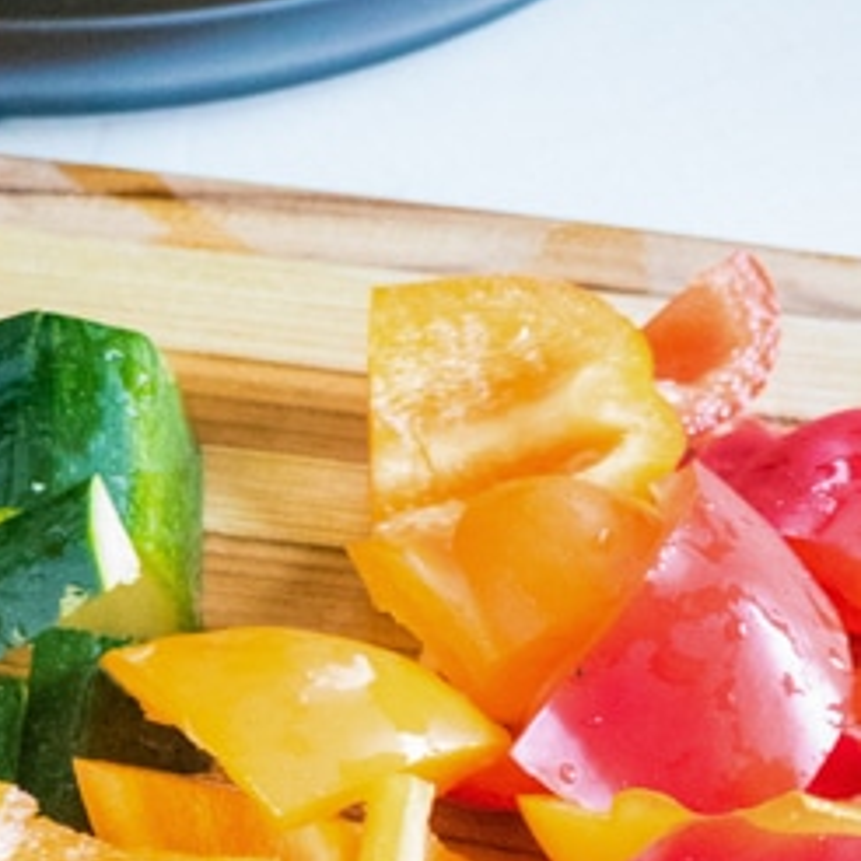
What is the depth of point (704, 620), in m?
0.770
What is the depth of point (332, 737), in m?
0.772
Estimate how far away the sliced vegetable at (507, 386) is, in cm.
81.1
